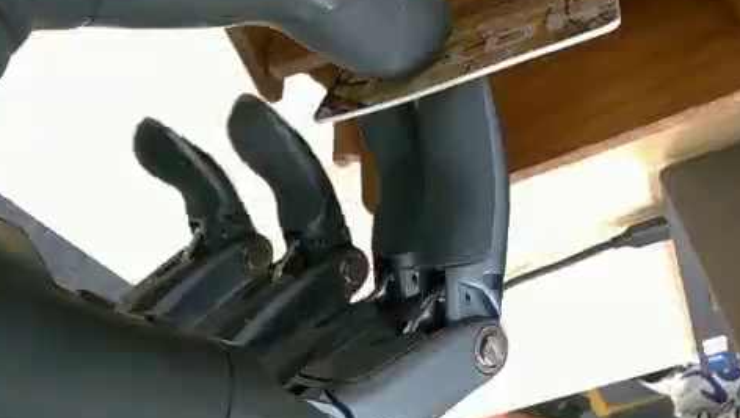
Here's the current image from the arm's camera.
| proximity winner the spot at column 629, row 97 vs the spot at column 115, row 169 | the spot at column 629, row 97 |
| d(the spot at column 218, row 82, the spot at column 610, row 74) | 20.2 cm |
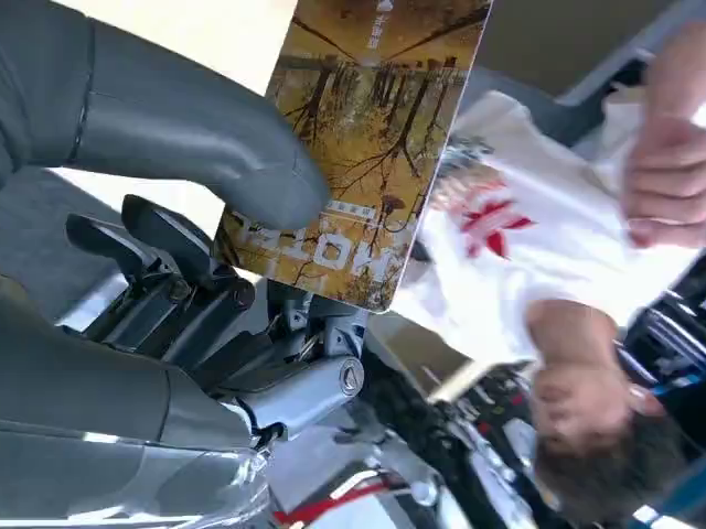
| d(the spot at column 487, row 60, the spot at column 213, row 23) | 22.3 cm |
